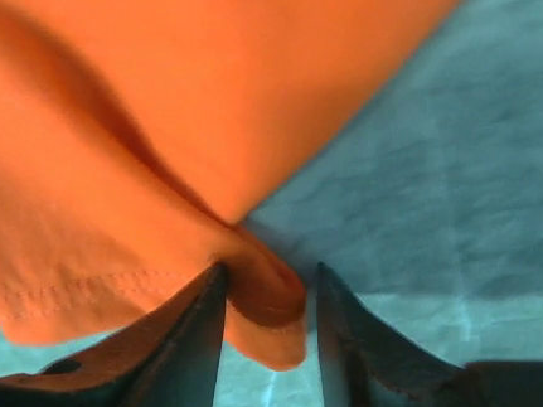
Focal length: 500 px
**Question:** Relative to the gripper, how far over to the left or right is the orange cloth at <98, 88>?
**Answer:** Left 4.1 cm

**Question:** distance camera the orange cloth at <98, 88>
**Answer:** 12.2 cm

